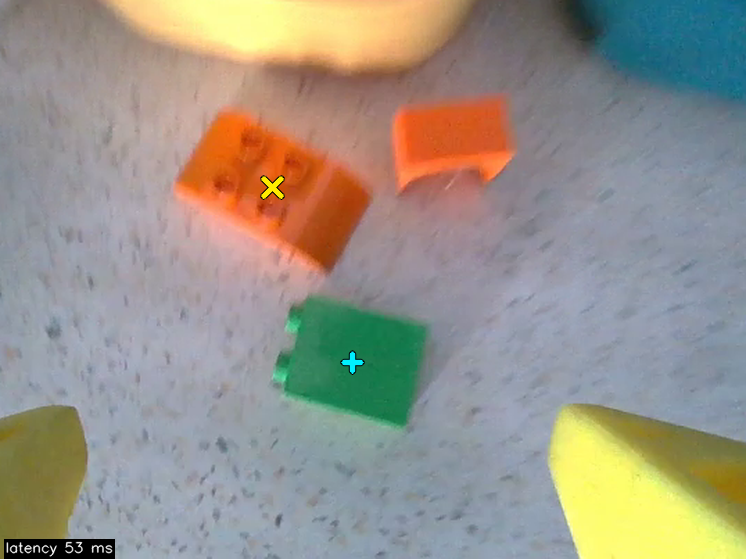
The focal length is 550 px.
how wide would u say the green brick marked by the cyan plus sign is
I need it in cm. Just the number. 3.9
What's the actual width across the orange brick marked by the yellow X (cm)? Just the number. 3.3
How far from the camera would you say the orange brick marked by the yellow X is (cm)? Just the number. 17.2
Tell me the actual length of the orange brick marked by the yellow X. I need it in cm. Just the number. 5.9
